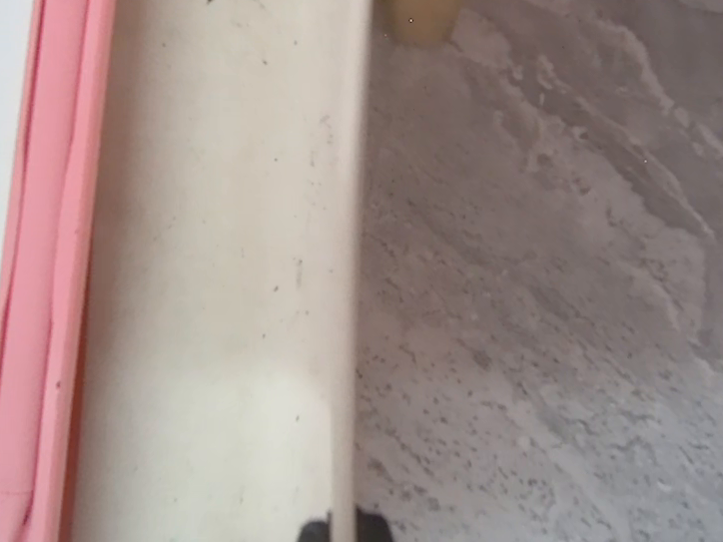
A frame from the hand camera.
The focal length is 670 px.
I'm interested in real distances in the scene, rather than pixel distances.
From the spot at (461,360) to the spot at (709,474) it is 57 mm.
Relative to the camera, the spot at (709,474) sits at a depth of 155 mm.
A straight line from the spot at (556,271) to the spot at (108,397) would be 103 mm long.
The range from the camera to the spot at (20,168) is 126 mm.
From the viewpoint of this photo, the spot at (705,223) is 153 mm away.
